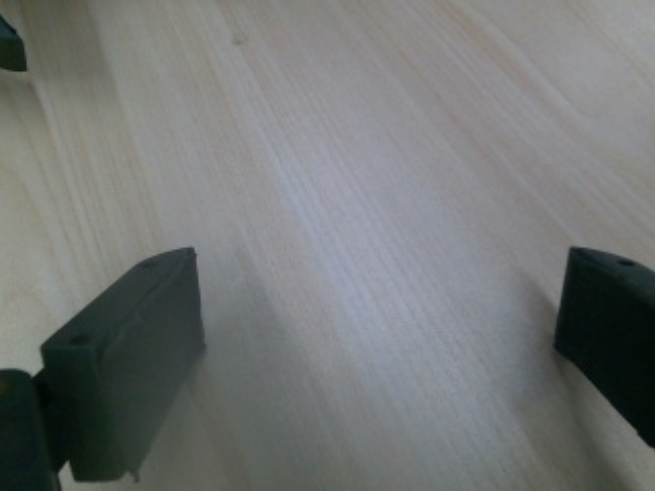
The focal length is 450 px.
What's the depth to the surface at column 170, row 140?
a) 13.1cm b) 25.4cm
a)
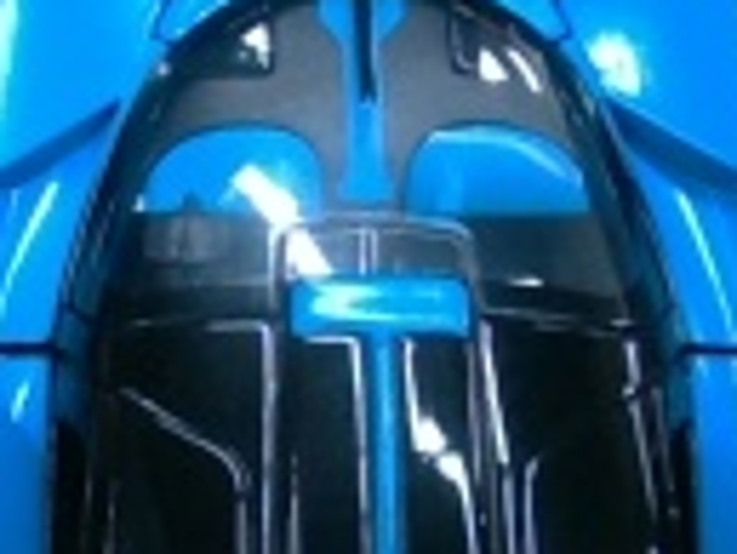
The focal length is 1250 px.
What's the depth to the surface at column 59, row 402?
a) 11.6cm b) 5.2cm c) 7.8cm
c)
